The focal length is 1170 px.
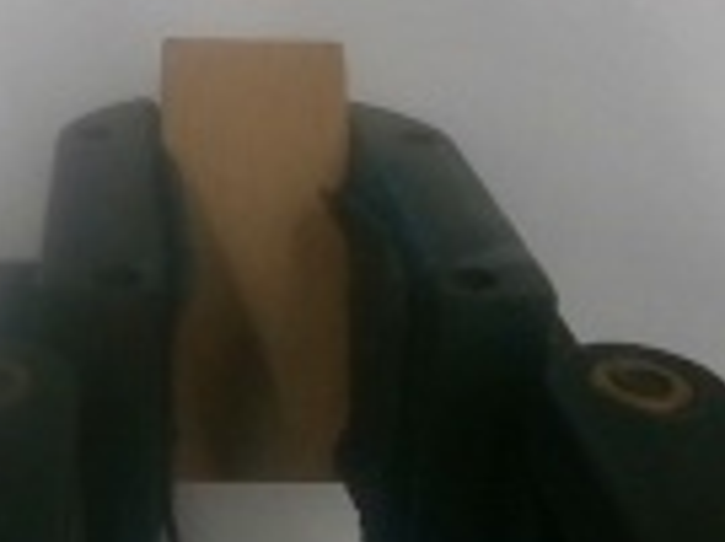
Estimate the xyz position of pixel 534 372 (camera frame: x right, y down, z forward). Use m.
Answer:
(0.010, 0.006, 0.077)

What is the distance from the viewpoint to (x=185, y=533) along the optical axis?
112 mm

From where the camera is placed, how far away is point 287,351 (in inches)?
3.62

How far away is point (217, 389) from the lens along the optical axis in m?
0.091

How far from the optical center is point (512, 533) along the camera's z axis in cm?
8.1

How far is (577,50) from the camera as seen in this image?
5.02 inches

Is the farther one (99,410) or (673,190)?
(673,190)

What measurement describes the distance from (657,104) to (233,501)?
2.38 inches

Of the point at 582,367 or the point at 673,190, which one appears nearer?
the point at 582,367

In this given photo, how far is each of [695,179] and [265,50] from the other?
5.5cm

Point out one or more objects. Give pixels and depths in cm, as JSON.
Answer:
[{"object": "small tan wooden block", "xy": [249, 254], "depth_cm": 9.2}]

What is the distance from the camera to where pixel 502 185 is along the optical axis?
124 millimetres

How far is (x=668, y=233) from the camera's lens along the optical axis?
12.7 centimetres

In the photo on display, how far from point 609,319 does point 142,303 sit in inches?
2.52

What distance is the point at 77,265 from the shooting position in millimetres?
75

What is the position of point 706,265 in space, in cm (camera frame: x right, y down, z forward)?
(3.4, -0.1, 12.8)
